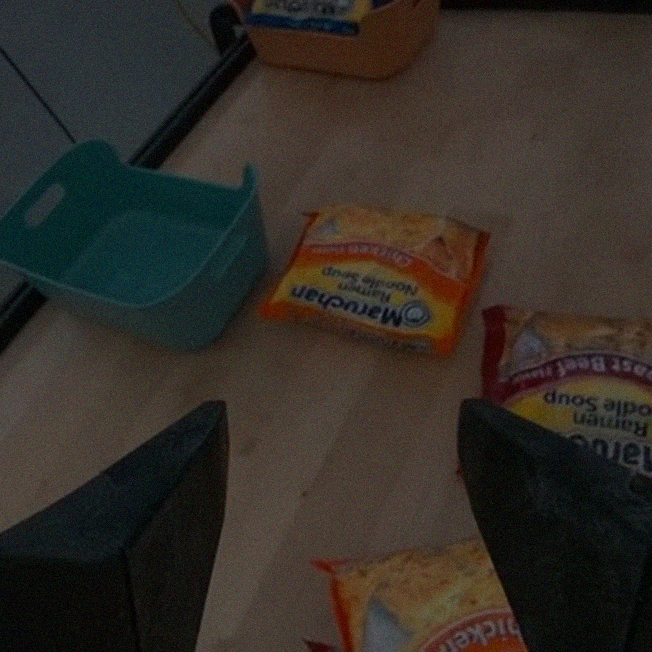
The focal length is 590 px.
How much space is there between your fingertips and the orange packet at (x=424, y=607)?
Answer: 205 mm
